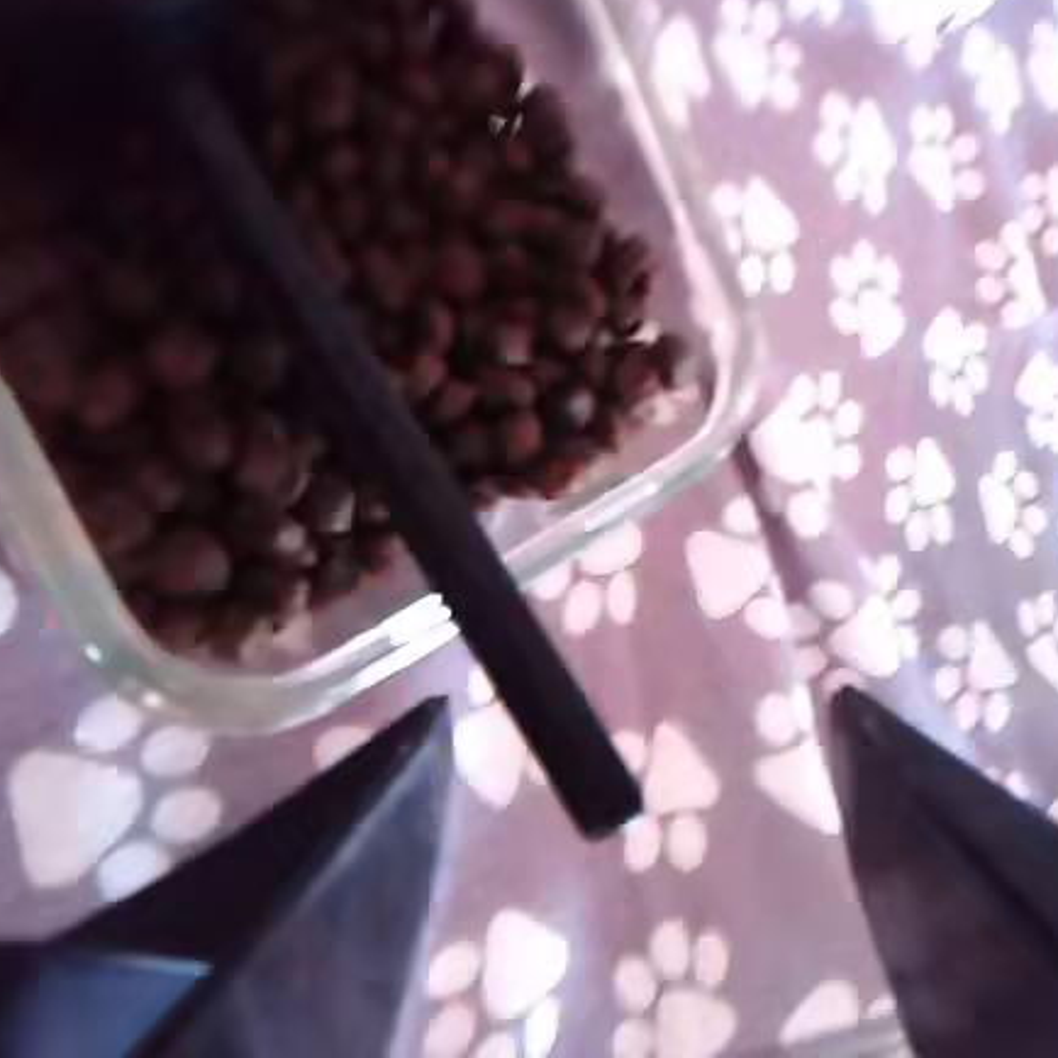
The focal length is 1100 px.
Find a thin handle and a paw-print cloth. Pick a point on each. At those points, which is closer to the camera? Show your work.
Thin handle: at (561, 727), depth ≈ 13.2 cm
Paw-print cloth: at (1042, 491), depth ≈ 34.8 cm
Comparison: 13.2 < 34.8
Answer: thin handle
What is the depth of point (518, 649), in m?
0.134
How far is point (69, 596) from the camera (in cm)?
11.8
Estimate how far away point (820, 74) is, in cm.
30.8
